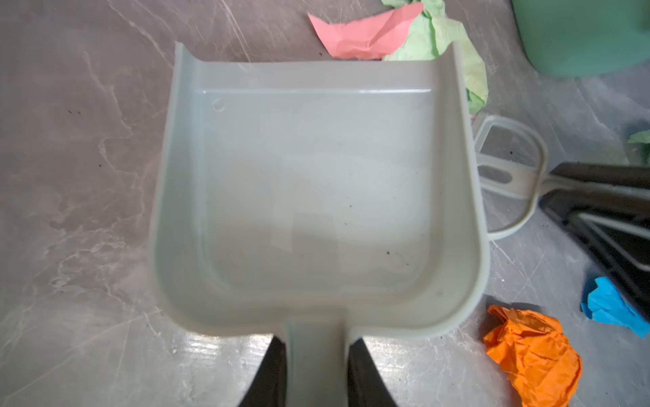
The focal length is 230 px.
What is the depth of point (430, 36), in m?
0.223
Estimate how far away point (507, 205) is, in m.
0.248
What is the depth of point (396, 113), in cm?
10.8
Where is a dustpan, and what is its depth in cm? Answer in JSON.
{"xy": [317, 176], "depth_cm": 10.6}
